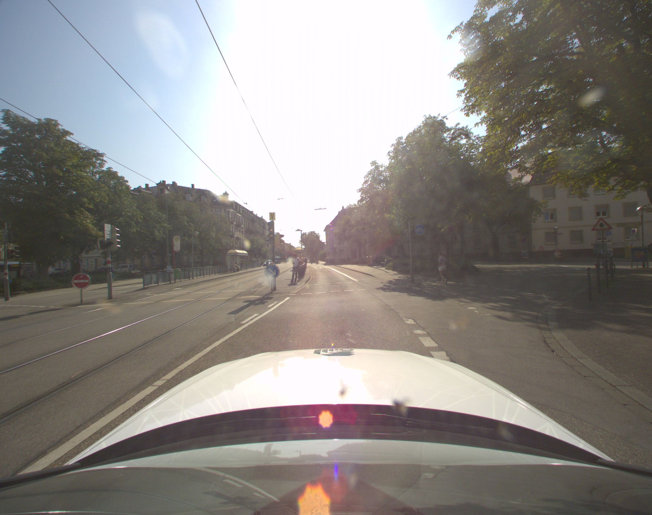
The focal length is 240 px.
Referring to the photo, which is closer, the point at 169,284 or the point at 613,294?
the point at 613,294

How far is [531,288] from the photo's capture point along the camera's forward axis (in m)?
9.67

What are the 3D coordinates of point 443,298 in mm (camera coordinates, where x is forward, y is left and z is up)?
(8283, -3819, -1435)

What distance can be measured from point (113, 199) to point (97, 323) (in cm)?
2705

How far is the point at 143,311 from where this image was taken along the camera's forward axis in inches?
318

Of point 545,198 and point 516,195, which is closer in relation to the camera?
point 516,195

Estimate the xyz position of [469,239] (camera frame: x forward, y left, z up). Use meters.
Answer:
(45.00, -25.55, 3.07)

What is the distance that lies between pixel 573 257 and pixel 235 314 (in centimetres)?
4026

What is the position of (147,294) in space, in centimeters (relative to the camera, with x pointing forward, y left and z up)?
(1234, 925, -193)

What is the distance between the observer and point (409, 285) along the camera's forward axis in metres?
12.9

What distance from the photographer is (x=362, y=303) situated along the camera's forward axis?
7.84 meters

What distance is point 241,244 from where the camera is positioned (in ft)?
242

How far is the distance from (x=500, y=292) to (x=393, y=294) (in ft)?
12.7

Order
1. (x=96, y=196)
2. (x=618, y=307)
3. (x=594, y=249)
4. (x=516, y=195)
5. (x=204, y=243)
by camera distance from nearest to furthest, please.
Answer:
(x=618, y=307) → (x=96, y=196) → (x=516, y=195) → (x=594, y=249) → (x=204, y=243)

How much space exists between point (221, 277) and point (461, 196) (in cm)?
2124

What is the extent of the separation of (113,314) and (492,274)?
61.5 ft

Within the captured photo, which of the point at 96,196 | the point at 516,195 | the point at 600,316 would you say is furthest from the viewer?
the point at 516,195

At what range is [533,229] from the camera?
33.3m

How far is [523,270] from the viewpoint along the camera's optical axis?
54.9 feet

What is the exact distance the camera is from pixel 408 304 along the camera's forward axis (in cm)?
737

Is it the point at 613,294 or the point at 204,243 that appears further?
the point at 204,243

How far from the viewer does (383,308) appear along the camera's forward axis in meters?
7.16

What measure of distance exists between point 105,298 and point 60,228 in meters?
17.2
